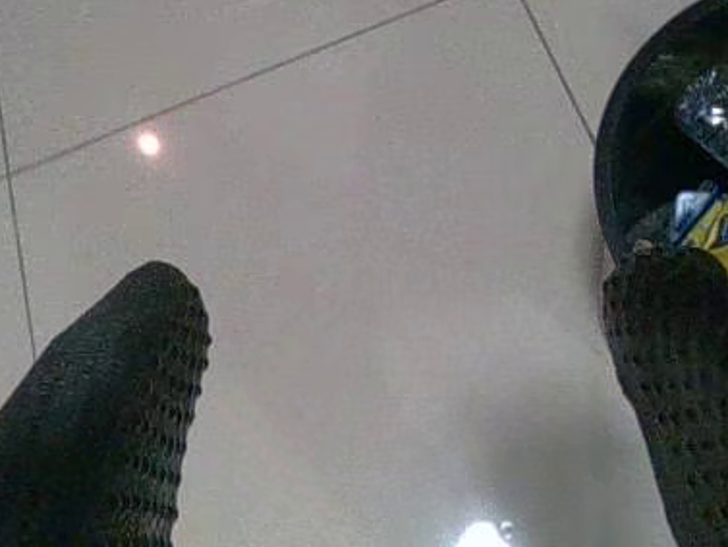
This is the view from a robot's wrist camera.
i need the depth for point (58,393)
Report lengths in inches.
Roughly 2.8 inches.

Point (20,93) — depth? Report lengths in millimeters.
Roughly 869 millimeters.

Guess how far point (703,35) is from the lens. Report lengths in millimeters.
Roughly 475 millimeters.

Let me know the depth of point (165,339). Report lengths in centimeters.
Roughly 8.4 centimeters.

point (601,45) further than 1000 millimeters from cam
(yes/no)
No.

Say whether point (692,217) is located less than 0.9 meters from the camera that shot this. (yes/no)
Yes.

